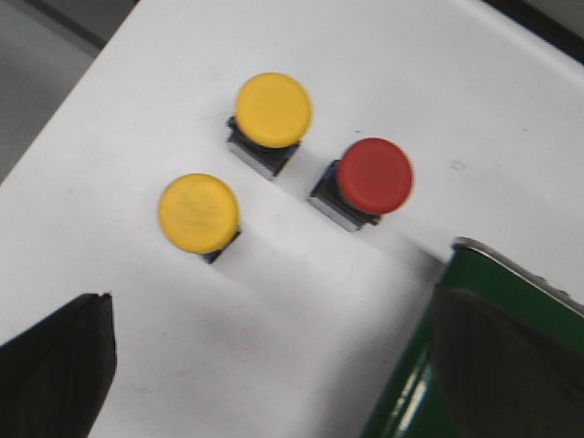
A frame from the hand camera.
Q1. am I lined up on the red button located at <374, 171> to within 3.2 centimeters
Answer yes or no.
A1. no

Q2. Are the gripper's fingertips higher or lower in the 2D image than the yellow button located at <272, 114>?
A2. lower

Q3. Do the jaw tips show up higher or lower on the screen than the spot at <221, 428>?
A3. higher

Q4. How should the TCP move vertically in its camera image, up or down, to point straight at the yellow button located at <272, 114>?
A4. up

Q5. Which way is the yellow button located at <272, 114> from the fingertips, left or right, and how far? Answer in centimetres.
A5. right: 0.3

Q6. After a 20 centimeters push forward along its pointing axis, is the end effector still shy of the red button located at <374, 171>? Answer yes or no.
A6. no

